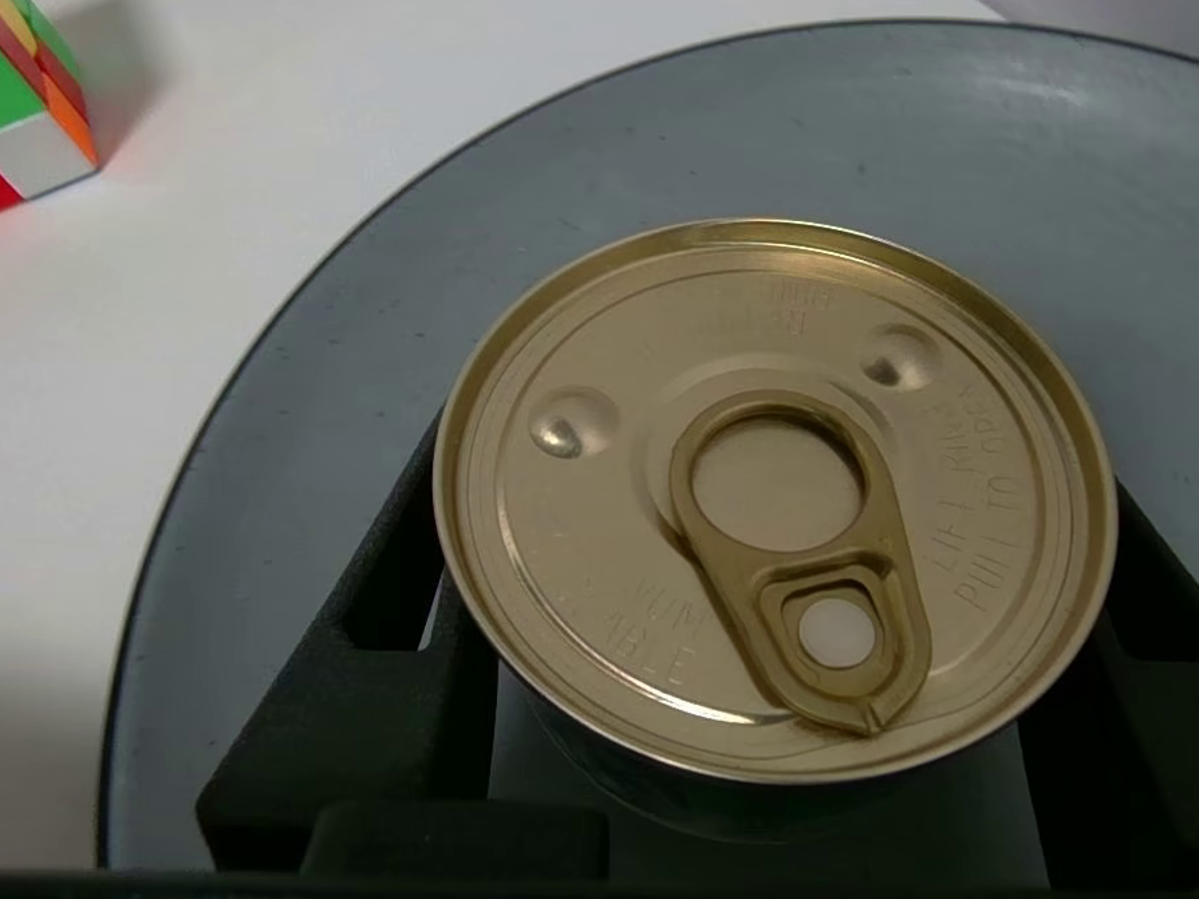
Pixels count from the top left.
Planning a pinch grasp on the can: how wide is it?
0.071 meters
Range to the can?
0.094 meters
